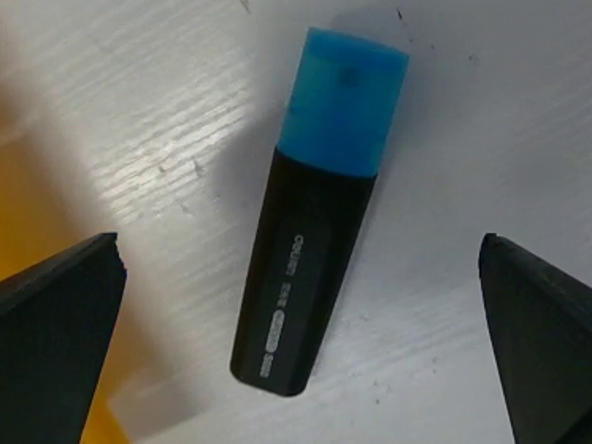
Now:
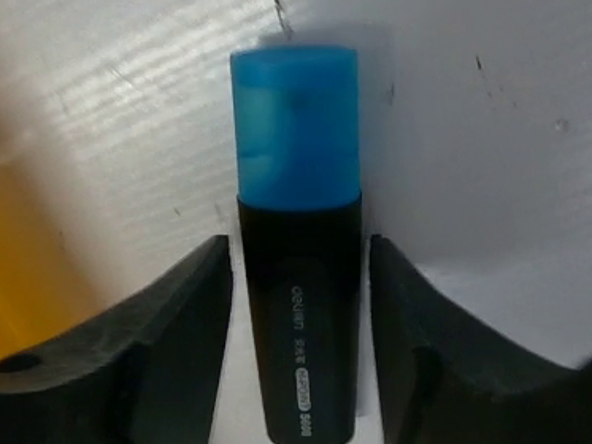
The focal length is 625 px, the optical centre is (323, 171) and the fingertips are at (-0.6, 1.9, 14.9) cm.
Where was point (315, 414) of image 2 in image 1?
[277, 358]
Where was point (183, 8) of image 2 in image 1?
out of view
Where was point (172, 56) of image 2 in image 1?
[150, 37]
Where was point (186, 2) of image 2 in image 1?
out of view
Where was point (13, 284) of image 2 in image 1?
[20, 250]
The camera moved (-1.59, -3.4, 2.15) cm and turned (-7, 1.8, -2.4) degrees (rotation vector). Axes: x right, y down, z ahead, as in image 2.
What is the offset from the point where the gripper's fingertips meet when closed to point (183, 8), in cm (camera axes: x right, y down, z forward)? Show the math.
Same point in image 1: out of view, so can't triangulate
Depth ≈ 13.6 cm
Right of the camera = (x - centre x) · depth / focal length = (183 - 323) · 13.6 / 625 = -3.0 cm
Down from the camera = (y - centre y) · depth / focal length = (8 - 171) · 13.6 / 625 = -3.5 cm
From the fingertips = (right, down, depth) - fingertips = (-3.0, -3.5, 13.6) - (-0.6, 1.9, 14.9) = (-2.4, -5.4, -1.3) cm
Would the fingertips close on that exact spot? no
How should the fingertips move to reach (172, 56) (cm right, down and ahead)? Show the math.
Same point in image 1: (150, 37)
Lens distortion: small
Corrected for the turn = (150, 37) rotated by (7, -1.8, 2.4) degrees = (130, -55)
Disparity in y = -55 - 56 = -111 px
Pixels from centre = -55 - 171 = -226 px
Depth = (focal length · move down - pixels from centre · move ahead) / disparity = (625 · (-3.4) - (-226) · 2.15) / (-111) = (-2125 - (-485.9)) / (-111) = -1639.1 / (-111) = 14.8 cm
Right of the camera = (x - centre x) · depth / focal length = (172 - 323) · 14.8 / 625 = -3.6 cm
Down from the camera = (y - centre y) · depth / focal length = (56 - 171) · 14.8 / 625 = -2.7 cm
From the fingertips = (right, down, depth) - fingertips = (-3.6, -2.7, 14.8) - (-0.6, 1.9, 14.9) = (-3.0, -4.6, -0.1) cm
Would the fingertips close on that exact spot? no
